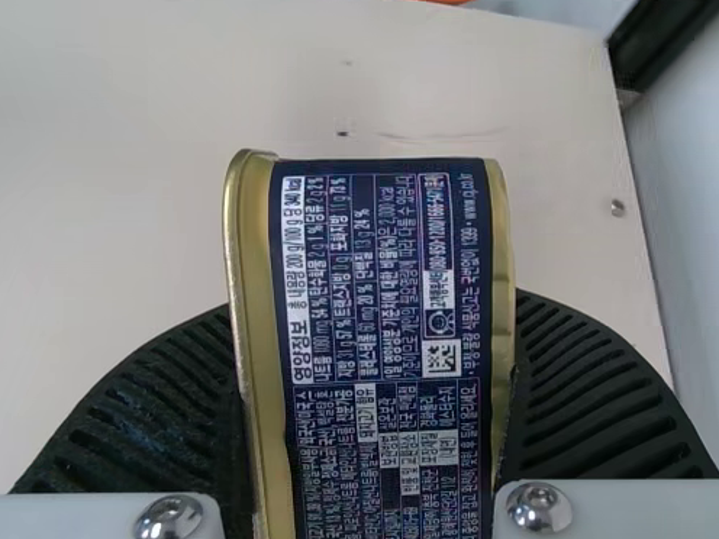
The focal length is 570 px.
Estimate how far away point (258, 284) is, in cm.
8.9
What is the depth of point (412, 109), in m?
0.411
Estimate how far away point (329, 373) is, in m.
0.092
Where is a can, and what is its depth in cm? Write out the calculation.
Pixel: (384, 348)
Edges: (241, 388), (513, 363)
Span in pixels = sqrt((513 - 241)^2 + (388 - 363)^2) = 273 px
Real span: about 4.4 cm
Depth = focal length * real span / span in pixels = 570 * 4.4 / 273 = 9.2 cm
